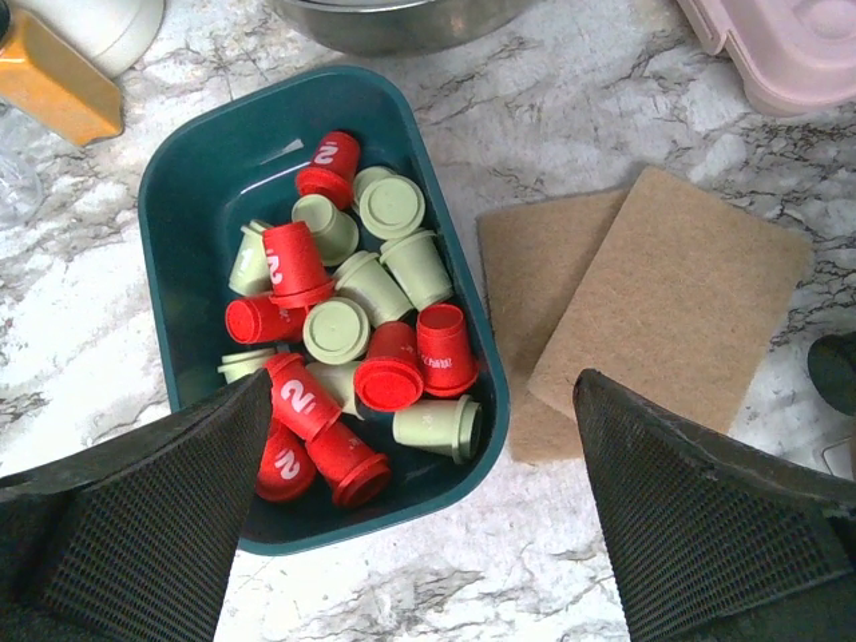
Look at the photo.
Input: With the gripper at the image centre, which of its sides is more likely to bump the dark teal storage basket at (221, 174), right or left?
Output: Left.
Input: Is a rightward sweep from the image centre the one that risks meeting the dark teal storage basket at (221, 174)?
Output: No.
